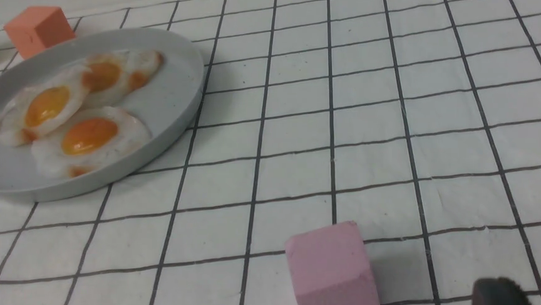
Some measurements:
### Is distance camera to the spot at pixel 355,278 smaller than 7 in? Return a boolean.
false

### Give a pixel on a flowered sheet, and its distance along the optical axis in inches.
flowered sheet not found

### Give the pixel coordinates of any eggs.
67,117

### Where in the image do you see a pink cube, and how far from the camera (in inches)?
333,276, 9 in

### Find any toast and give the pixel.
not in frame

